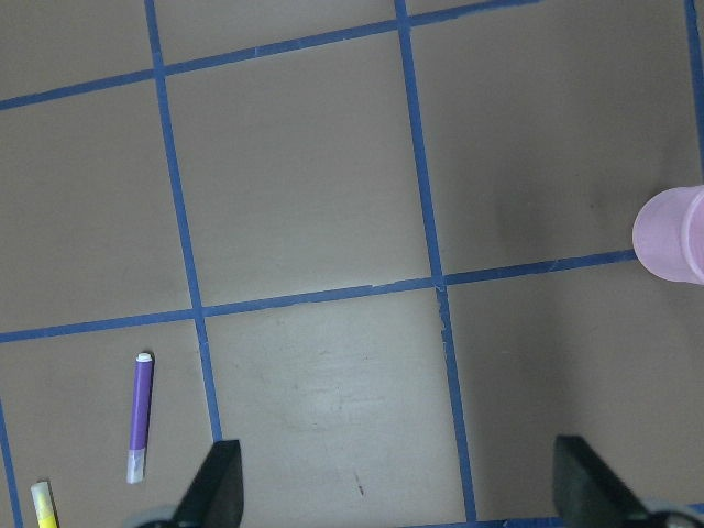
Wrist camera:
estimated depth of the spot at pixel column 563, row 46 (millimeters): 451
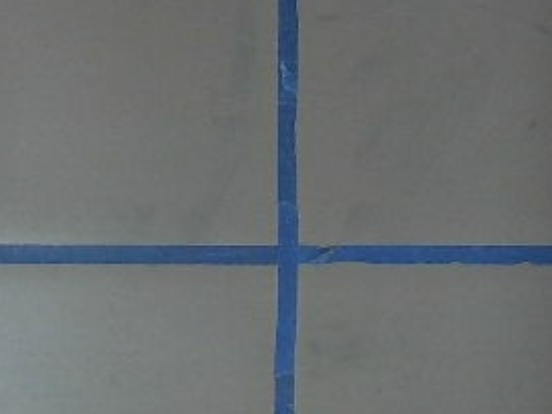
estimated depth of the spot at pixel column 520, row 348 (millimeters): 495
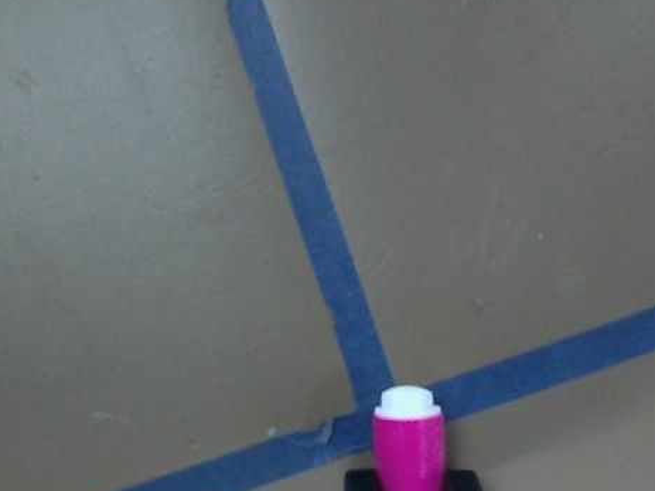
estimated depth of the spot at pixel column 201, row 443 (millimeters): 162
